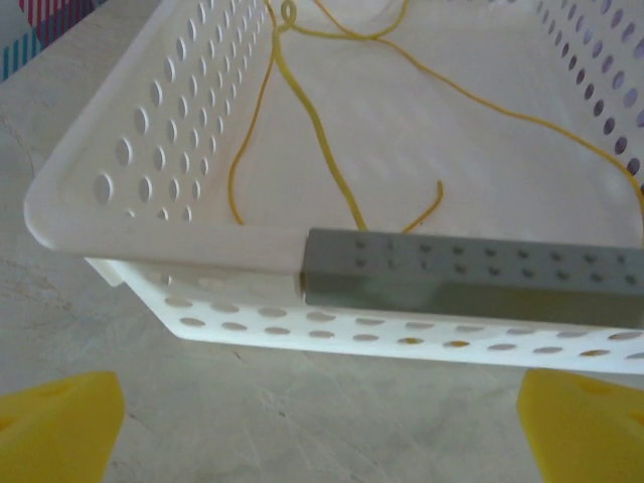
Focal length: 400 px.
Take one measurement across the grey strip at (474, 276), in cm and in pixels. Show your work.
Actual span ≈ 1.5 cm
Edges: (472, 315), (477, 240)
Span in the image = √((477 - 472)² + (315 - 240)²) = 75 px
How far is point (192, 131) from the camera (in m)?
0.16
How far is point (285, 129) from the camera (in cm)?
22.6
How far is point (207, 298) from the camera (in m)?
0.11
